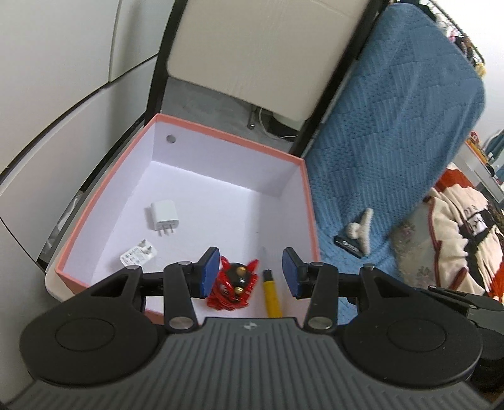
### What's the 3D distance the yellow utility knife at pixel column 271, row 291 to the pink box at pixel column 307, row 202, in millimetres? Leave out the unit.
168

### I'm curious how wide the white charger is. Report lengths in millimetres. Leave out the unit.
46

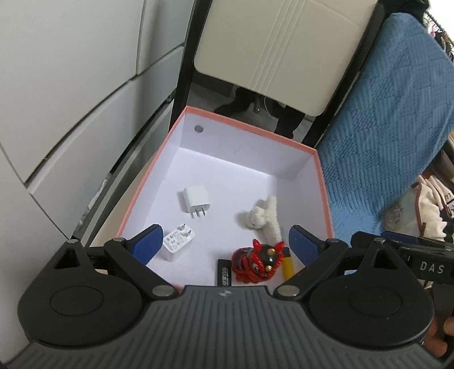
### I'm curious how wide the chargers is. Report lengths in millimetres. Leave out the unit.
46

